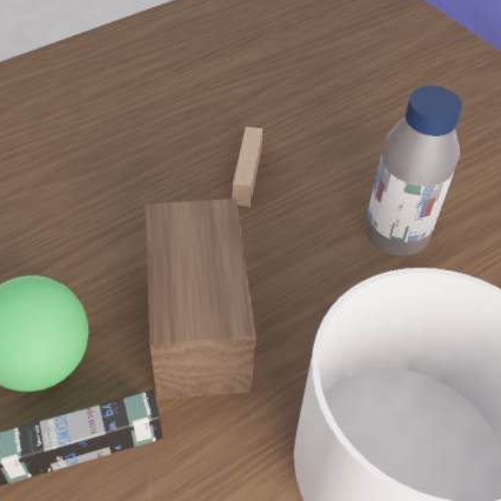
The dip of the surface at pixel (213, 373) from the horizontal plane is 90 degrees.
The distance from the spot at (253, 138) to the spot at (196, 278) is 16.5 cm.
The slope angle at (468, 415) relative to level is 0 degrees.
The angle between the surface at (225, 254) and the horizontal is 0 degrees.
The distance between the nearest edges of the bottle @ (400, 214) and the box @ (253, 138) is 8.2 cm.
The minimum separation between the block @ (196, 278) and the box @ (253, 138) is 4.9 cm.
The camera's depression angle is 52 degrees.
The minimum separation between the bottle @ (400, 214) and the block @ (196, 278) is 9.5 cm.
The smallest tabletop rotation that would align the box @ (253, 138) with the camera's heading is 6 degrees.
